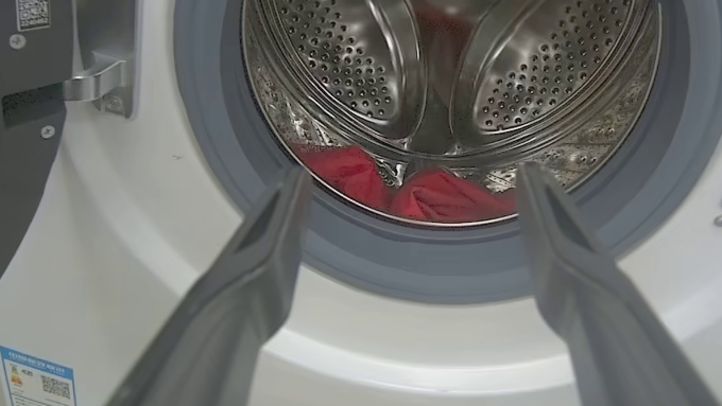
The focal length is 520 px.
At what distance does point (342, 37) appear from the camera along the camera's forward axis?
709 millimetres

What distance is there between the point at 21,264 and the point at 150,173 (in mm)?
136

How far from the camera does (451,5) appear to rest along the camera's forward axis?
2.147 ft

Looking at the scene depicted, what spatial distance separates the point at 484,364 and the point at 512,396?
0.033 meters

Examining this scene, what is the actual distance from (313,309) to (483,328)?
0.137 m

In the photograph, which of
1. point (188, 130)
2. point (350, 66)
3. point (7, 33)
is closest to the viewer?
point (7, 33)

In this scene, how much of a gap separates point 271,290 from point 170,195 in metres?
0.326

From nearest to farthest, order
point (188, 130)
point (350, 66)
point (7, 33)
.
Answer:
point (7, 33) → point (188, 130) → point (350, 66)

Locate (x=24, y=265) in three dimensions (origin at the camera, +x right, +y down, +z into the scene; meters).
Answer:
(-0.254, 0.046, 0.430)

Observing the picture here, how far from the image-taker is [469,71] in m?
0.704

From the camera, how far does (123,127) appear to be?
368 mm

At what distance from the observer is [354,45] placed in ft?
2.332

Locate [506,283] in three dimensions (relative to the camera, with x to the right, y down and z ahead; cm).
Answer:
(10.9, 6.1, 39.0)

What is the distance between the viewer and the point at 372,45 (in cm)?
70.4

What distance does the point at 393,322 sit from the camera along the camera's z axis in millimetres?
435

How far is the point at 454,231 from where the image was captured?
464 mm

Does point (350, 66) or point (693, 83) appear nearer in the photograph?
point (693, 83)

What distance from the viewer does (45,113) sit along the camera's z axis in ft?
0.983

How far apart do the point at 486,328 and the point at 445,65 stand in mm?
405

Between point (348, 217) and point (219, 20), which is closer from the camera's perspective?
point (219, 20)

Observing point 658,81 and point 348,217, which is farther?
point 348,217

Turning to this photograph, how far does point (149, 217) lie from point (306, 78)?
0.390m

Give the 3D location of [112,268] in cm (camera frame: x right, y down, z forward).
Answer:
(-18.3, 4.8, 41.7)
